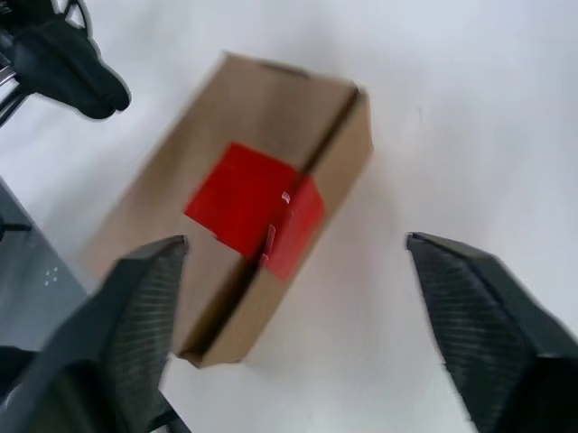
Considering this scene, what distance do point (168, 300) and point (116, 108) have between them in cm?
10.7

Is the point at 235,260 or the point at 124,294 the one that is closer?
the point at 124,294

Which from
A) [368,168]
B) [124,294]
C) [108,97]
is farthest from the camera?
[368,168]

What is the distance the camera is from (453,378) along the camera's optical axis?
0.250 ft

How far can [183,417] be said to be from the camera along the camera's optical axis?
0.189 meters

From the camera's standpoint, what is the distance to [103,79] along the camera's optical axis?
0.150 m

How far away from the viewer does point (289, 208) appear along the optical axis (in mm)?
155

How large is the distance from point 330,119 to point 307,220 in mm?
50

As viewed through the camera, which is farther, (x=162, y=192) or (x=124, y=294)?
(x=162, y=192)

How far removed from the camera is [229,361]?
0.175 metres

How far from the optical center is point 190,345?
145mm

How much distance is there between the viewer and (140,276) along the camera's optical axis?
0.069m

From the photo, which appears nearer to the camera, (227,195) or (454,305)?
(454,305)

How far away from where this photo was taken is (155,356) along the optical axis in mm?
73

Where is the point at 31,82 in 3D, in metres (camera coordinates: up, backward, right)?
(0.057, -0.152, -0.110)

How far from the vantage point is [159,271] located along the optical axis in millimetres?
78

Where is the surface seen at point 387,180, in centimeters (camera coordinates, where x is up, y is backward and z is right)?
(1.9, -20.3, 5.9)

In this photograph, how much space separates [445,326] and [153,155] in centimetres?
17.5

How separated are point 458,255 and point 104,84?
5.90 inches

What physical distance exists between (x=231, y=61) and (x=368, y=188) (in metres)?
0.110

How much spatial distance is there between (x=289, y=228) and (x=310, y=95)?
0.069 meters

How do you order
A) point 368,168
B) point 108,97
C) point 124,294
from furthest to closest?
point 368,168 > point 108,97 > point 124,294

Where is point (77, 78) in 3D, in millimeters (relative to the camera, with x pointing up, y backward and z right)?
(57, -146, -86)
